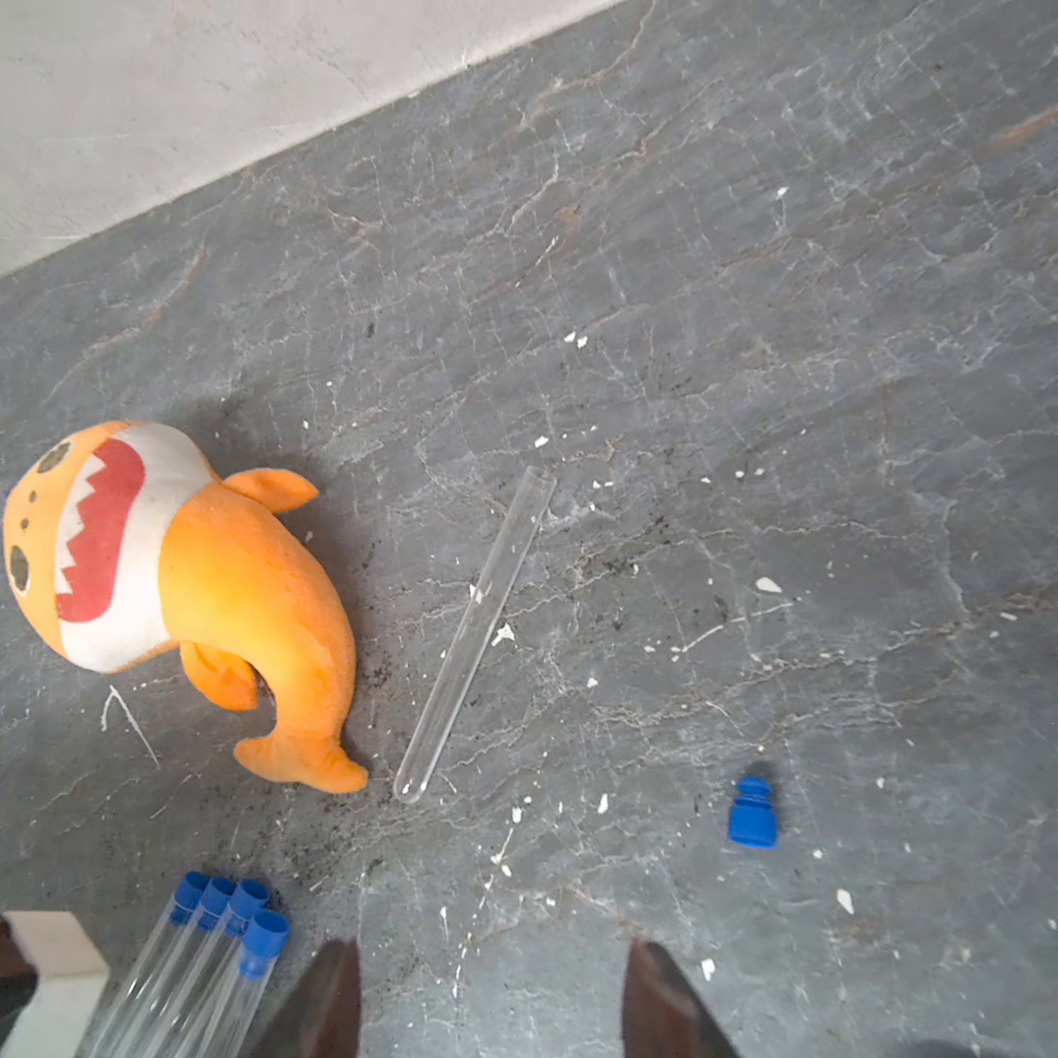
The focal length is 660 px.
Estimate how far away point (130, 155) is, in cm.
52.4
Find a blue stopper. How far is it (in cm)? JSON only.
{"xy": [266, 938], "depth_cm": 29.3}
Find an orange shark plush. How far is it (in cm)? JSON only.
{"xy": [154, 560], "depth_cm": 29.7}
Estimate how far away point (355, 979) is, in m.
0.08
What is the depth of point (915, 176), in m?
0.28
